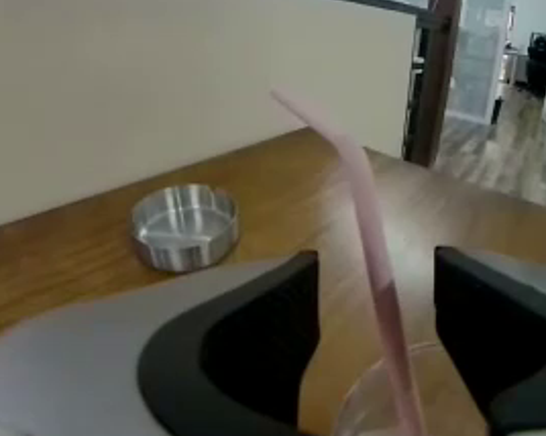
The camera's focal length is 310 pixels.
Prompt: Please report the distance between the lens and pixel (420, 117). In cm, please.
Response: 131.2

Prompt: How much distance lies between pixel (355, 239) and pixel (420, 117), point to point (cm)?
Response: 127.1

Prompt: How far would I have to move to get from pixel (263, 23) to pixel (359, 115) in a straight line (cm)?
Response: 37.2

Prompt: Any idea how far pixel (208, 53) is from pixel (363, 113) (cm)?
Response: 45.3

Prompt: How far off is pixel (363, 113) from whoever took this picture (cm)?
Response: 71.8

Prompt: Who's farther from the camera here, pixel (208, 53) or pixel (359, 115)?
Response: pixel (359, 115)

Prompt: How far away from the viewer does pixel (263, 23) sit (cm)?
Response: 42.7

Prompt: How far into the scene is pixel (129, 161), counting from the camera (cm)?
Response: 40.3

